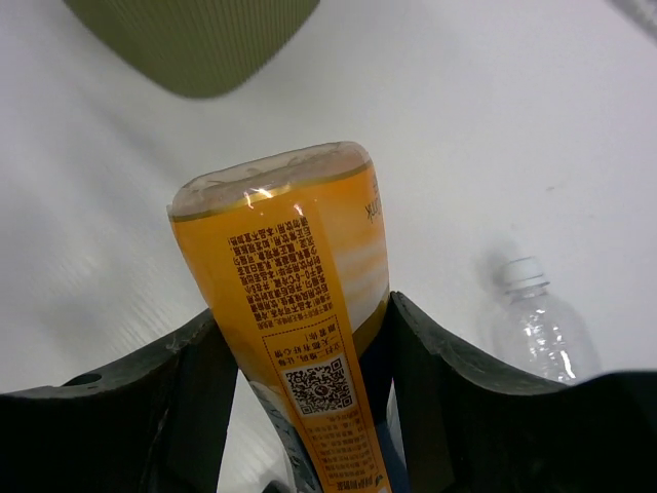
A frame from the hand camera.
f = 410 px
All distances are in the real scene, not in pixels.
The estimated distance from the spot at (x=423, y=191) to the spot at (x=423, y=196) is 4 millimetres.
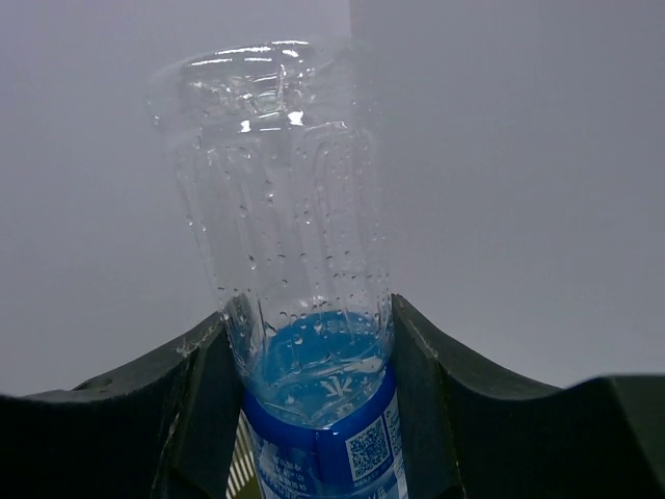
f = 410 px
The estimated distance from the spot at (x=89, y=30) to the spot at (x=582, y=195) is 501 millimetres.
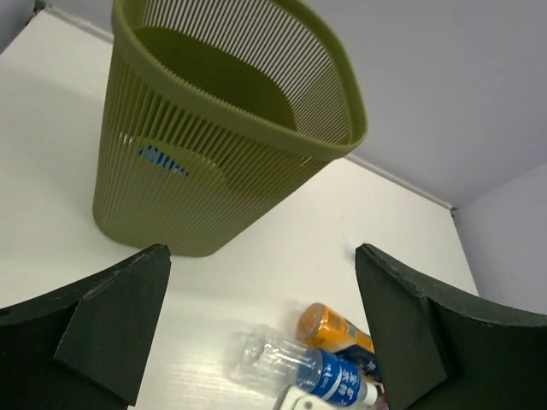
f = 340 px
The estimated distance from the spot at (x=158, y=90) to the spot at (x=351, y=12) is 519 millimetres.
